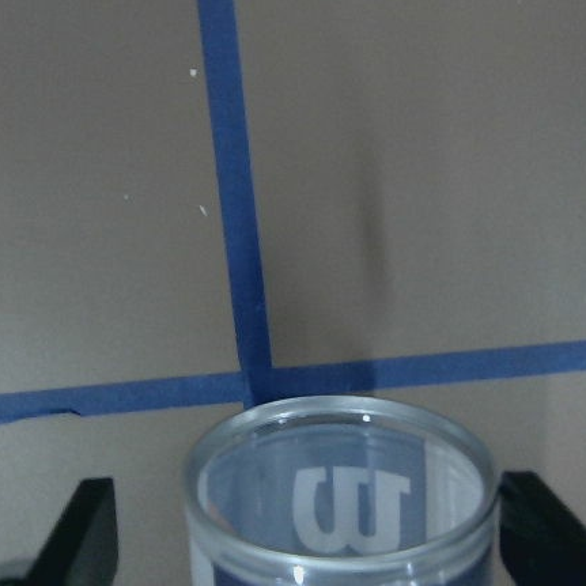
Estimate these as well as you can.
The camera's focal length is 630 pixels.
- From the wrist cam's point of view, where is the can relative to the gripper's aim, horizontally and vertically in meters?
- 0.006 m right, 0.016 m down.
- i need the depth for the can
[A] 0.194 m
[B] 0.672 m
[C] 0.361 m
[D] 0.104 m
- A
